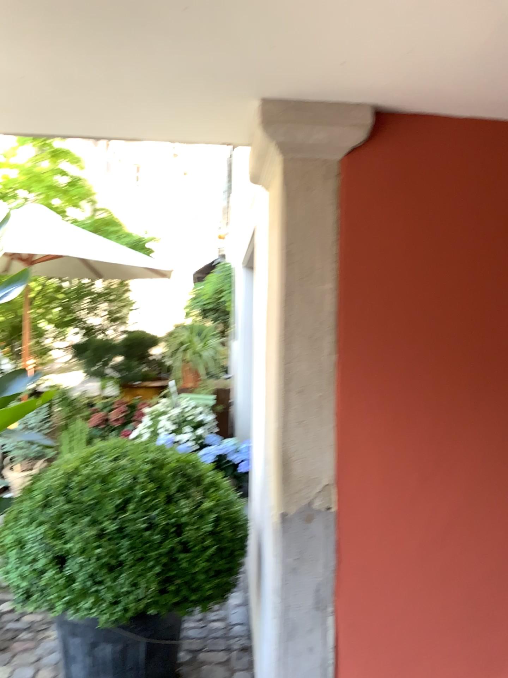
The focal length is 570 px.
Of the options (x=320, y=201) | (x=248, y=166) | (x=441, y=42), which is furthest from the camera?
(x=248, y=166)

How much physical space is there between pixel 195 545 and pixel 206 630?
0.92 meters

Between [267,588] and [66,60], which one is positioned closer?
[66,60]

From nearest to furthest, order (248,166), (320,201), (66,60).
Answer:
(66,60)
(320,201)
(248,166)

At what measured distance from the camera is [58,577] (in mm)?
1906

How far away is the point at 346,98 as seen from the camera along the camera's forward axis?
1.67 m

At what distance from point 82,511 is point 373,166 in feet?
4.93

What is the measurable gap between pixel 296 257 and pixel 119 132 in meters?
0.75

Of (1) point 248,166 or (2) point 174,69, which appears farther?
(1) point 248,166

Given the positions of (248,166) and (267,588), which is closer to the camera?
(267,588)

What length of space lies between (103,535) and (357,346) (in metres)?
1.05

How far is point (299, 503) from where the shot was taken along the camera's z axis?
5.81 ft

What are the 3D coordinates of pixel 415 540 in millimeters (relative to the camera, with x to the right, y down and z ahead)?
(509, 644, 1798)

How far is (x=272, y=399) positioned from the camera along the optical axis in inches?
70.0

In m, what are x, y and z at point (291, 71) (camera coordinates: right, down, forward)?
(0.10, -0.70, 1.50)

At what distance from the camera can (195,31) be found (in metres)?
1.30

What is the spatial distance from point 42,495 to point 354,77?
173 centimetres

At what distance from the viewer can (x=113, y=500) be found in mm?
1985

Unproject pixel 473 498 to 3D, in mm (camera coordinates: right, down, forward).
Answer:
(699, 514, 1812)

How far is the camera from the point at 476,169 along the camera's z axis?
1.80 m

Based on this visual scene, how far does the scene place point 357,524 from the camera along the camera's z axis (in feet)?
5.86

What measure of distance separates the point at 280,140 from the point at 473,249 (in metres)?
0.70

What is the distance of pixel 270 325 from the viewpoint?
5.88ft
